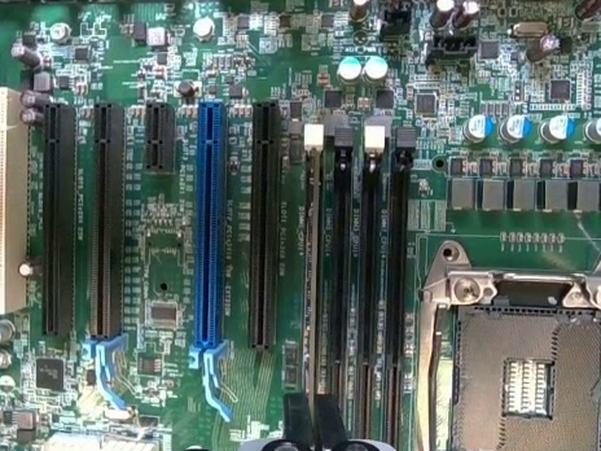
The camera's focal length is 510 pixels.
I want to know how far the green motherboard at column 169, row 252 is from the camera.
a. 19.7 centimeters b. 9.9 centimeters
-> a
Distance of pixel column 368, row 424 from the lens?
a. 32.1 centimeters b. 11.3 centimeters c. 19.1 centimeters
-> c
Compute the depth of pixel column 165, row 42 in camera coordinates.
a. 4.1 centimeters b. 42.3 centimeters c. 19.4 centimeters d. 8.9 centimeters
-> c
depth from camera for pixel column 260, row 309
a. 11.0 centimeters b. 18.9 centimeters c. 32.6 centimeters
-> b
